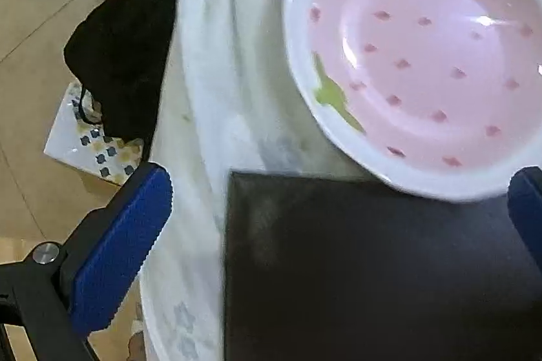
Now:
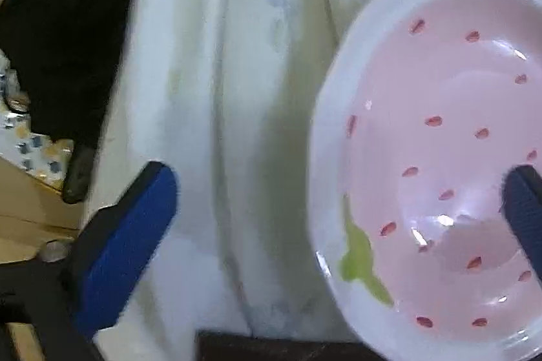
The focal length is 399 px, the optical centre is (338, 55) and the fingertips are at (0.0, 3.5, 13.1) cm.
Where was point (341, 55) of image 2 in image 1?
out of view
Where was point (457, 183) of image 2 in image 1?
[410, 57]
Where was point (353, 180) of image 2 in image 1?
[321, 48]
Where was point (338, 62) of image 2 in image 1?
out of view
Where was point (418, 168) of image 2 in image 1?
[375, 46]
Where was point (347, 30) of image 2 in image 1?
out of view
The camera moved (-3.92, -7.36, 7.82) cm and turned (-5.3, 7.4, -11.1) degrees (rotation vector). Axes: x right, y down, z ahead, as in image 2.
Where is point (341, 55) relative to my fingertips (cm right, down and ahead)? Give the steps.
Same point in image 1: out of view, so can't triangulate
Depth ≈ 13.7 cm
Right of the camera = (x - centre x) · depth / focal length = (341 - 338) · 13.7 / 399 = 0.1 cm
Down from the camera = (y - centre y) · depth / focal length = (55 - 55) · 13.7 / 399 = 0.0 cm
Offset = (right, down, depth) - fingertips = (0.1, 0.0, 13.7) - (0.0, 3.5, 13.1) = (0.1, -3.5, 0.6) cm
Between the fingers? no
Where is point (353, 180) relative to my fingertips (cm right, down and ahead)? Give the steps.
Same point in image 1: (321, 48)
Lens distortion: small
With the camera's turn undone = (321, 48) rotated by (5.3, -7.4, 11.1) degrees = (274, 2)
Shift in y = 2 - 180 = -178 px
Pixels from centre = 2 - 55 = -53 px
Depth = (focal length · move down - pixels from centre · move ahead) / shift = (399 · (-7.36) - (-53) · 7.82) / (-178) = (-2936.64 - (-414.46)) / (-178) = -2522.18 / (-178) = 14.2 cm
Right of the camera ≈ 0.5 cm
Down from the camera ≈ 4.6 cm
Offset = (right, down, depth) - fingertips = (0.5, 4.6, 14.2) - (0.0, 3.5, 13.1) = (0.5, 1.1, 1.1) cm
Between the fingers? maybe
